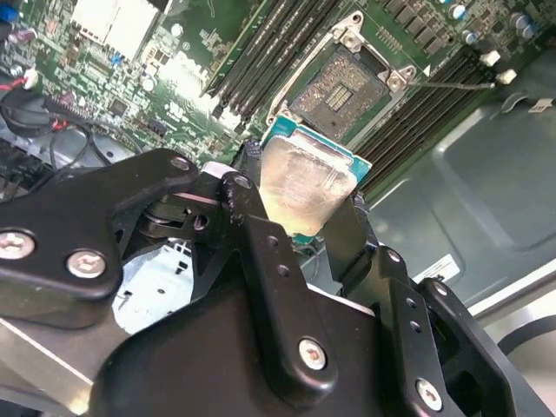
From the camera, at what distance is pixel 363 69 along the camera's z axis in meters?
0.248

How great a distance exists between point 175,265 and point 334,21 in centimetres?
20.7

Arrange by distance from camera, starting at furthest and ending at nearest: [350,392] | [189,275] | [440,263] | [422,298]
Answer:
[189,275]
[440,263]
[422,298]
[350,392]

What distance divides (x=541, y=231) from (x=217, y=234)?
0.176 metres

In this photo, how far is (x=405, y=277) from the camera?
0.362ft

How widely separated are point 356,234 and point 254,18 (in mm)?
176

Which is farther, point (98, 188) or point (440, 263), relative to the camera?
point (440, 263)

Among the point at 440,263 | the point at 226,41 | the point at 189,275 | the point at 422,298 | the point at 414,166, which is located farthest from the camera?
the point at 414,166

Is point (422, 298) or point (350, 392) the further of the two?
point (422, 298)

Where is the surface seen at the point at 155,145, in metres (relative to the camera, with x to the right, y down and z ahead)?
(-0.103, -0.052, 0.291)

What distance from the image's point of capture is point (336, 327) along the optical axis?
0.080m

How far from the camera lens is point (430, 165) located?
28.1 centimetres

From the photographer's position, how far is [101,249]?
64 millimetres

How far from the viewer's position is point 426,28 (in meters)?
0.232

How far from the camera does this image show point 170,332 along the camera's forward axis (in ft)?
0.198

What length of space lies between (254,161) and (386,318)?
0.239 feet

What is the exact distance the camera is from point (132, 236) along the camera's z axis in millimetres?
95

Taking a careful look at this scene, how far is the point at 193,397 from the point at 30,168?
0.248m

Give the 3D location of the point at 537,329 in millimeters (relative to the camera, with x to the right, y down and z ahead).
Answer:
(232, 109, 302)

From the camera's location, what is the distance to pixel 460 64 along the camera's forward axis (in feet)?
0.812

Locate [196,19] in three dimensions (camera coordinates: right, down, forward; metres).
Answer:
(-0.055, -0.129, 0.235)

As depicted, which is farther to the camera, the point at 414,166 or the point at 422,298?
the point at 414,166

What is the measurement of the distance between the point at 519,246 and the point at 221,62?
0.223 m
